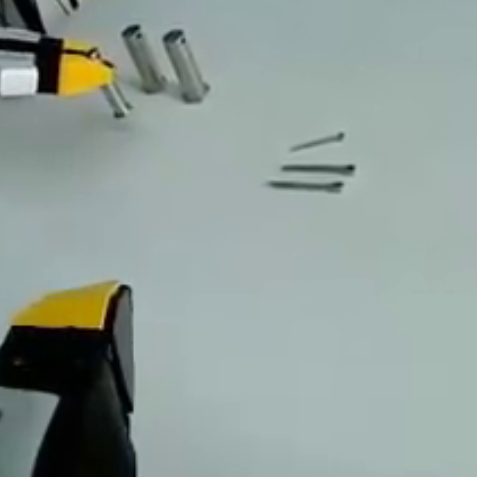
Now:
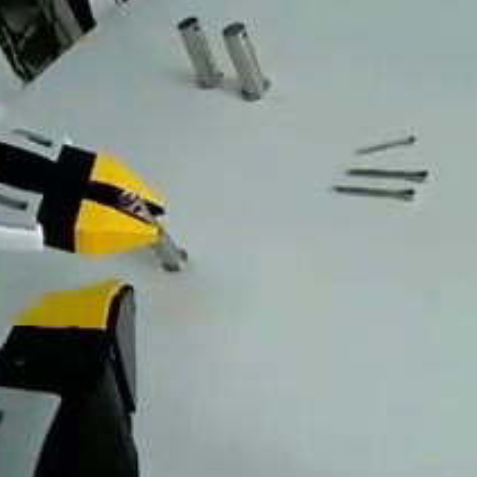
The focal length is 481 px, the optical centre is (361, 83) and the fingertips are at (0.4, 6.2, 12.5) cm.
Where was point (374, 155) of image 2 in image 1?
[306, 151]
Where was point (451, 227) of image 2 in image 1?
[378, 218]
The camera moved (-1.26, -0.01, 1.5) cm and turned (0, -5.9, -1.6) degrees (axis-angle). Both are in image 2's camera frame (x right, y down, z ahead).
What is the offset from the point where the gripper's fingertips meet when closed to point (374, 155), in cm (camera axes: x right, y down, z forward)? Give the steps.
Same point in image 1: (306, 151)
Lens distortion: too large to triangulate
Depth by eye ≈ 32.4 cm
Right of the camera = (x - centre x) · depth / focal length = (374 - 361) · 32.4 / 481 = 0.9 cm
Down from the camera = (y - centre y) · depth / focal length = (155 - 83) · 32.4 / 481 = 4.8 cm
From the fingertips = (right, down, depth) - fingertips = (0.9, 4.8, 32.4) - (0.4, 6.2, 12.5) = (0.5, -1.4, 19.9) cm
Between the fingers? no
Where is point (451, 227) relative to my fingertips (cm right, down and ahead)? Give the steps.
Same point in image 1: (378, 218)
Lens distortion: too large to triangulate
Depth by eye ≈ 26.8 cm
Right of the camera ≈ 5.2 cm
Down from the camera ≈ 8.4 cm
From the fingertips = (right, down, depth) - fingertips = (5.2, 8.4, 26.8) - (0.4, 6.2, 12.5) = (4.8, 2.2, 14.3) cm
Between the fingers? no
